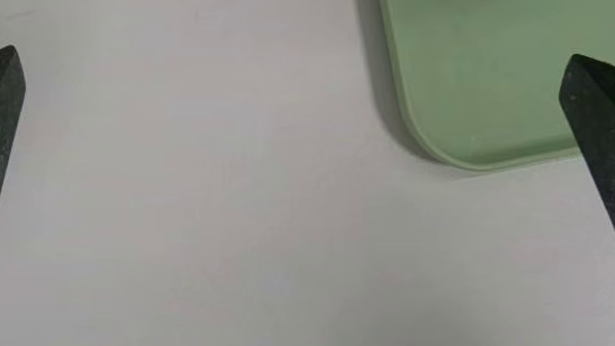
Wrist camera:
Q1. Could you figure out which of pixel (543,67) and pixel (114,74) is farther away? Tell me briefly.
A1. Pixel (543,67) lies farther out.

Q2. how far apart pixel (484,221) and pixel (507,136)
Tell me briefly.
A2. roughly 3.9 cm

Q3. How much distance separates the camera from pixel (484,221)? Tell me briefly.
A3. Its depth is about 32.9 cm.

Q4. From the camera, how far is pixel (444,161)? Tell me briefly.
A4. Roughly 31.2 cm from the viewpoint.

